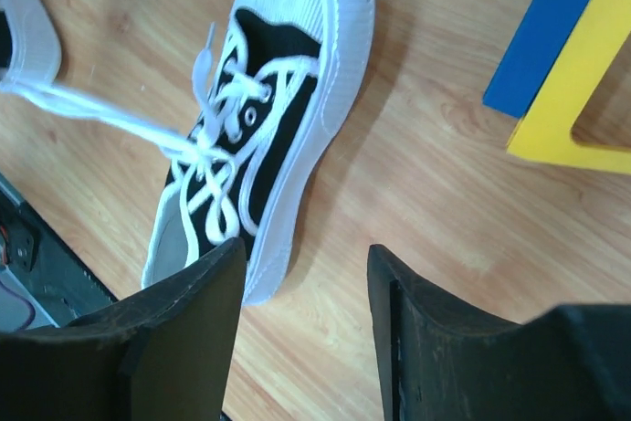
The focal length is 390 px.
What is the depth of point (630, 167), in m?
0.172
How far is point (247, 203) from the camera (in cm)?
21.8
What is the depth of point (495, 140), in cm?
21.8
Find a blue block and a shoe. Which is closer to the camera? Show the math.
Blue block: at (559, 3), depth ≈ 16.4 cm
Shoe: at (277, 102), depth ≈ 20.3 cm
Comparison: 16.4 < 20.3
Closer to the camera: blue block
